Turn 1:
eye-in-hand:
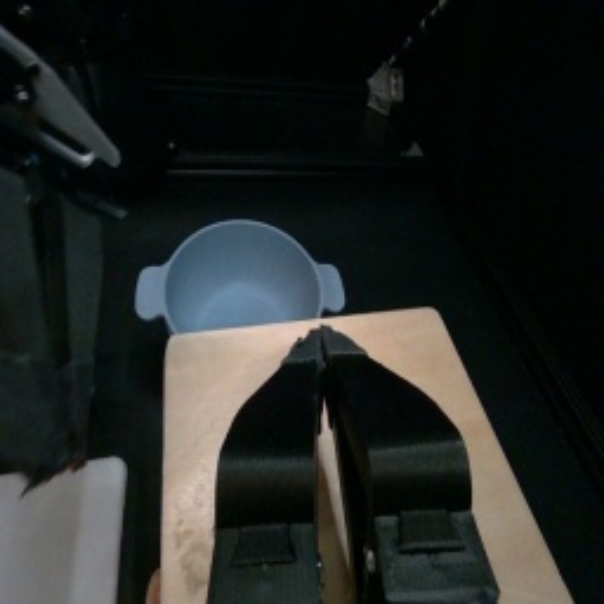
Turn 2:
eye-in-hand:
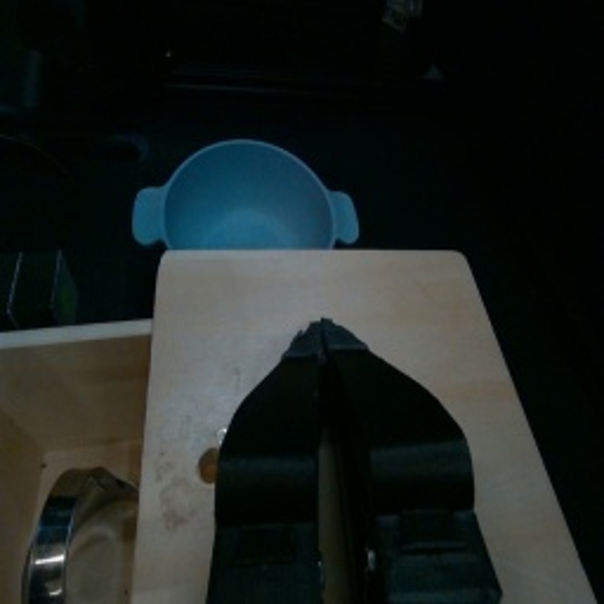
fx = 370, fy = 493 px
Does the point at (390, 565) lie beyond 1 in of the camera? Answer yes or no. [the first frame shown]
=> yes
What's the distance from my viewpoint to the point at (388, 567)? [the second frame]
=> It's 2.6 in away.
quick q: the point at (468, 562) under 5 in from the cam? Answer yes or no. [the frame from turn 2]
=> yes
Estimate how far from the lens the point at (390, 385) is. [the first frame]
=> 3.7 in.
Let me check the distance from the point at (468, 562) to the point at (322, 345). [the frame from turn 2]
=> 2.5 in or so.
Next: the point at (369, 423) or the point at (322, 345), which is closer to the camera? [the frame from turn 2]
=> Looks like the point at (369, 423).
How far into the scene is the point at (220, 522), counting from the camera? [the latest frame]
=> It's 2.8 in away.
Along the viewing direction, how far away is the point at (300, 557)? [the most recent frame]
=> 2.7 in.
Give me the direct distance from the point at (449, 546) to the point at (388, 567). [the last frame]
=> About 0.5 in.
